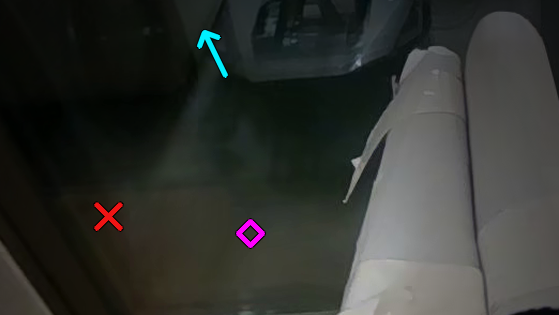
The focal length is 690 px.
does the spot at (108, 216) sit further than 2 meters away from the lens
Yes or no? No
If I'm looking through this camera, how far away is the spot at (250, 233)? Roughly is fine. 1.24 meters
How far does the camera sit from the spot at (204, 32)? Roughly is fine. 0.96 meters
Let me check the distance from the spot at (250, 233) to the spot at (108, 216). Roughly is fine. 0.24 meters
